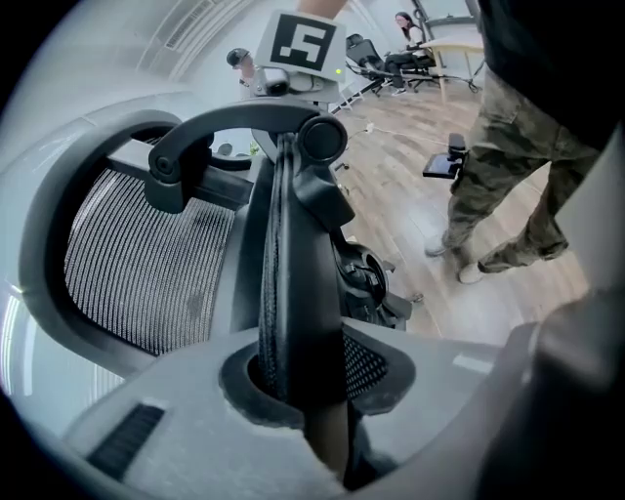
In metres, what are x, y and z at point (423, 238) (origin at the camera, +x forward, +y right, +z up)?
(0.851, 0.735, 0.059)

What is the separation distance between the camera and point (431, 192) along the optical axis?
2.921 ft

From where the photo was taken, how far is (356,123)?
5.973 feet

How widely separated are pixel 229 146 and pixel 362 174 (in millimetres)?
1358

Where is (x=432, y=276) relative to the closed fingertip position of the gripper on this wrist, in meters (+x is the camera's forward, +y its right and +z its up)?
(0.636, 0.714, -0.125)

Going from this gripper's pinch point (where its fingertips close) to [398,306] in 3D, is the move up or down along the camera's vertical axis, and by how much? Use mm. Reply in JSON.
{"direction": "down", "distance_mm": 135}

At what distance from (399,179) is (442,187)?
36.7 cm

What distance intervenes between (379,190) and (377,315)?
45.33 inches

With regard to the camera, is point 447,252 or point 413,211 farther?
point 413,211

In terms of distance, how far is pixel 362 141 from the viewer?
5.190ft

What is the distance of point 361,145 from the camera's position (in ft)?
5.136

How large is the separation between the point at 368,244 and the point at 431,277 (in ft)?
1.638

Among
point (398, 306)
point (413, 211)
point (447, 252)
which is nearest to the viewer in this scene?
point (398, 306)

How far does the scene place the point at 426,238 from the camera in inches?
32.96

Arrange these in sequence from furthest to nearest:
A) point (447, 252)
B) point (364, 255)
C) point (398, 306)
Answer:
point (447, 252)
point (398, 306)
point (364, 255)

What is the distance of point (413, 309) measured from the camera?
0.747 meters

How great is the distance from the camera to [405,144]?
45.53 inches

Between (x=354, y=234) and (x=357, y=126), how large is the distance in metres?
1.814

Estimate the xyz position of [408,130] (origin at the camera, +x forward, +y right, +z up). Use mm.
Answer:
(1176, 1033, 1274)

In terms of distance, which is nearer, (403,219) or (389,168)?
(403,219)

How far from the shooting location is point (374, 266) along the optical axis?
14.12 inches

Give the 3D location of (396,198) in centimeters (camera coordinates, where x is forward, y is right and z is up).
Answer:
(106.6, 67.6, 39.6)

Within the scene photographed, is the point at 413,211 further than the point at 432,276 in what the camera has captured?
Yes

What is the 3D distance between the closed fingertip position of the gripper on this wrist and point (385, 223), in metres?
1.132

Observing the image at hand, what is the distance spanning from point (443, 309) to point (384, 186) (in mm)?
1056

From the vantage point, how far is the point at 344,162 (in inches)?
64.95
